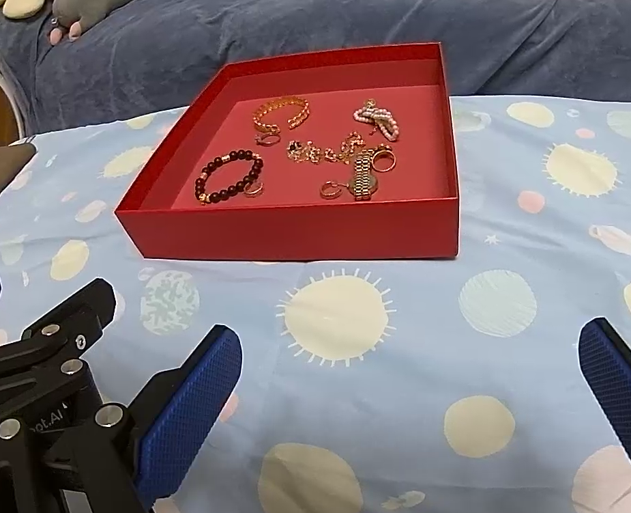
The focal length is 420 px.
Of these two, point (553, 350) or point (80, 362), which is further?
point (553, 350)

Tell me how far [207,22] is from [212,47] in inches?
2.48

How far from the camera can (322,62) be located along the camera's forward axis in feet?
1.345

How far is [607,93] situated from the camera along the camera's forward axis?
646mm

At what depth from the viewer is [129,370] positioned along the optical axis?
0.252 meters

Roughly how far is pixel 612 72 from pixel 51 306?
0.959 meters

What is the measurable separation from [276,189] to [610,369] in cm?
29.5

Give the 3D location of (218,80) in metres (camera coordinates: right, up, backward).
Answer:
(-0.112, 0.183, -0.420)

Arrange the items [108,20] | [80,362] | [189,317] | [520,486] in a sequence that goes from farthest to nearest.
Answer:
[108,20] > [189,317] > [520,486] > [80,362]

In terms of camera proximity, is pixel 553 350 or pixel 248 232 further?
pixel 248 232

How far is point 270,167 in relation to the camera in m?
0.362

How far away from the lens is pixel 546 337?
0.680 feet

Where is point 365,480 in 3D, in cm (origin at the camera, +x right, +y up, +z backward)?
(1.9, -10.9, -18.3)

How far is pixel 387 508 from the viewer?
17.1 centimetres

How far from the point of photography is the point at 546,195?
0.274 metres

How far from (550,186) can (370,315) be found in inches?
6.69

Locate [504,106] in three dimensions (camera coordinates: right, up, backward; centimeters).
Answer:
(18.2, 14.6, -36.3)

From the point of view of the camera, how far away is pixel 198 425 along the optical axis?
3.37 inches

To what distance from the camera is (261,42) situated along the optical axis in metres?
0.796

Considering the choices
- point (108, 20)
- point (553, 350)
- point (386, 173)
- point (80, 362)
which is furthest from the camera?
point (108, 20)

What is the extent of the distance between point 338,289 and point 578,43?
2.434 ft

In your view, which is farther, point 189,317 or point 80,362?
point 189,317

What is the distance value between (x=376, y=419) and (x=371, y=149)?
0.219 meters
